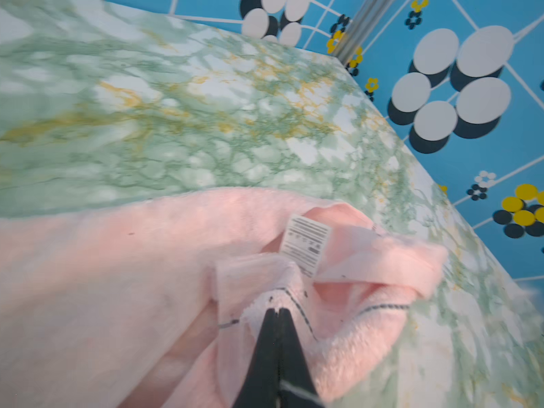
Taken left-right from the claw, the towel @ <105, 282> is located 92 millimetres to the left.
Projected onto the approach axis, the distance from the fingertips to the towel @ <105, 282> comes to 28 millimetres.
